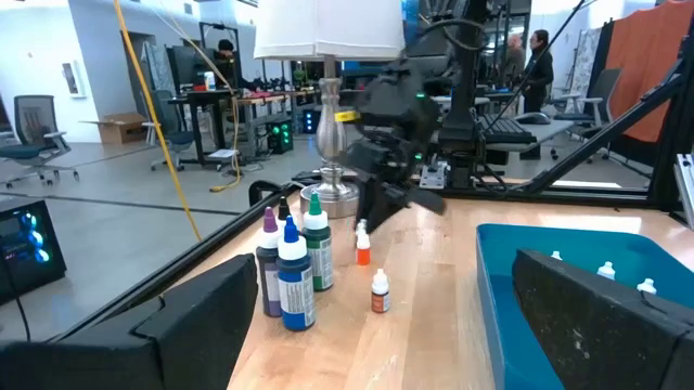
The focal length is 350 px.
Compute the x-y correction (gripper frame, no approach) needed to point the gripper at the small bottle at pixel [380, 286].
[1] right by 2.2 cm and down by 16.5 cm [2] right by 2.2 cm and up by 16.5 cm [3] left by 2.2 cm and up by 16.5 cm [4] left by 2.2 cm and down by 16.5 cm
[1] right by 2.2 cm and down by 16.5 cm
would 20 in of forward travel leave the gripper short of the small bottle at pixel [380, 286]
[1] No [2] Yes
[1] No
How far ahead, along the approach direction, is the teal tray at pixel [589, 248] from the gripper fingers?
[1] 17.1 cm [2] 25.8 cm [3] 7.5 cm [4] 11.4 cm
[2] 25.8 cm
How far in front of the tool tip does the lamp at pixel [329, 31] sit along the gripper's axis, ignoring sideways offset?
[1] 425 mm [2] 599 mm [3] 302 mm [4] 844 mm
[1] 425 mm
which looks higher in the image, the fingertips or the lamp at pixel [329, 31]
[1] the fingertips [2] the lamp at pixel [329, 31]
[2] the lamp at pixel [329, 31]
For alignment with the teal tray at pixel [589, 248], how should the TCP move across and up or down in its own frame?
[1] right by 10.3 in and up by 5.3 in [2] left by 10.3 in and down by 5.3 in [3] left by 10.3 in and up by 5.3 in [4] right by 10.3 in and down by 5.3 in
[4] right by 10.3 in and down by 5.3 in
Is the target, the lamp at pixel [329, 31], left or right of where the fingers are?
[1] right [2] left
[2] left
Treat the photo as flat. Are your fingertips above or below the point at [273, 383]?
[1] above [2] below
[1] above
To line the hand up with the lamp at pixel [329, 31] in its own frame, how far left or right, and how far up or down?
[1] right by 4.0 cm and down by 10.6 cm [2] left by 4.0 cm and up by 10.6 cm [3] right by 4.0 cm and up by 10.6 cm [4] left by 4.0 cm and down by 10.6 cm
[2] left by 4.0 cm and up by 10.6 cm
